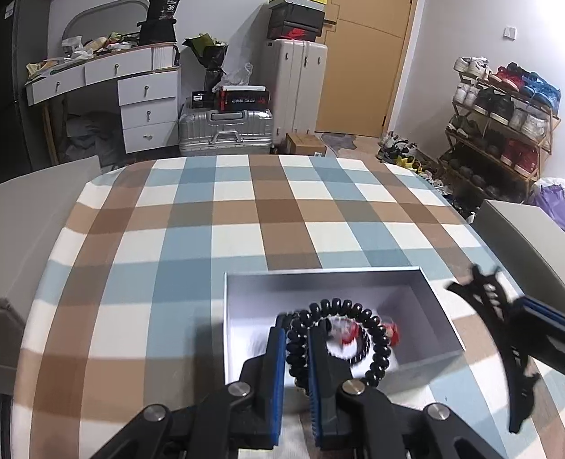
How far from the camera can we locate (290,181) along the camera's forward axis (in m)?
0.48

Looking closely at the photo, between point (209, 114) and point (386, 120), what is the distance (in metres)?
1.71

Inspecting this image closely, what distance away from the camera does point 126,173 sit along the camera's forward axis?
1.520ft

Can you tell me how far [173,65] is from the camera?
1.28m

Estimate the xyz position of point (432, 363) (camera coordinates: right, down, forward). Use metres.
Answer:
(0.110, 0.094, 0.161)

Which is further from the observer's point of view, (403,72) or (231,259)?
(403,72)

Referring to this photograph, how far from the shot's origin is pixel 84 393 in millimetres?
162

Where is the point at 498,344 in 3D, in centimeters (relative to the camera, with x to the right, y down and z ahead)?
(26.6, 13.1, 23.7)

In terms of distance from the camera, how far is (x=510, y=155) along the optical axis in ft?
3.41

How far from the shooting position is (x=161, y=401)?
174 millimetres

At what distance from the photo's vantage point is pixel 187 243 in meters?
0.33

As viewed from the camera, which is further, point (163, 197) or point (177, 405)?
point (163, 197)

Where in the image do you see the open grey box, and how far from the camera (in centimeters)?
(437, 316), 20.5 centimeters

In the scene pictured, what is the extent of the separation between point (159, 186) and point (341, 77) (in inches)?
79.72

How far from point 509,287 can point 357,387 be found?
1.404 feet

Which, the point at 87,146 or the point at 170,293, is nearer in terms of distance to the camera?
the point at 170,293

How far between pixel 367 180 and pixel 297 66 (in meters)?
1.18

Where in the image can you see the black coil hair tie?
[341, 339]

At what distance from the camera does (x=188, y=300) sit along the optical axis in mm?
262
